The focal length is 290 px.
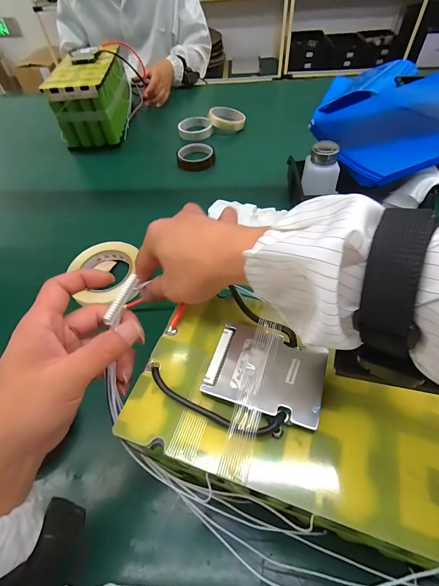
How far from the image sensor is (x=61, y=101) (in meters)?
0.675

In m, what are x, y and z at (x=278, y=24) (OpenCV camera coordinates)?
(0.421, -1.905, 2.074)

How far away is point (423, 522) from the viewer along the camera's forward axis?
0.538 ft

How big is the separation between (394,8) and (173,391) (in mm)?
2880

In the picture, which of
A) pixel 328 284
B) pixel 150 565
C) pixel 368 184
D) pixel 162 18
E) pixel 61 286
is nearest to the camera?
pixel 328 284

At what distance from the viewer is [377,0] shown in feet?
6.301

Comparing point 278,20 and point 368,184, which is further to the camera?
point 278,20

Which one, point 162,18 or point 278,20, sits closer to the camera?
point 162,18

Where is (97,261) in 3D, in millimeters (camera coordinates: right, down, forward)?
(-206, -52, 494)

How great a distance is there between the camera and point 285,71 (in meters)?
2.280

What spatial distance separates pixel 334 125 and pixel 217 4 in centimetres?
235.0

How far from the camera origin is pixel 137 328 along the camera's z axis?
224mm

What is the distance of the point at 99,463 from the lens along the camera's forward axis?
31.9cm

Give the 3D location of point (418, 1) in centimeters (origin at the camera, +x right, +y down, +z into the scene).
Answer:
(125.8, -184.3, 185.3)

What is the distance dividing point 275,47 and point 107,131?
2.189 metres

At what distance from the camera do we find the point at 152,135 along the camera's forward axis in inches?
34.89

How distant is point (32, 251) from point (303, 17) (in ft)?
8.167

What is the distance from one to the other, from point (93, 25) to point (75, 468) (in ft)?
4.179

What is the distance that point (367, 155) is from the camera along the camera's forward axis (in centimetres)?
47.8

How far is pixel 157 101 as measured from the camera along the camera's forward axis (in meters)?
0.878

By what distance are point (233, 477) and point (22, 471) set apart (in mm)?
136

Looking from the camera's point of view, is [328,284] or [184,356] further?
[184,356]

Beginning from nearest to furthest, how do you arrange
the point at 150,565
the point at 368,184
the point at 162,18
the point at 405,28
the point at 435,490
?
the point at 435,490, the point at 150,565, the point at 368,184, the point at 162,18, the point at 405,28
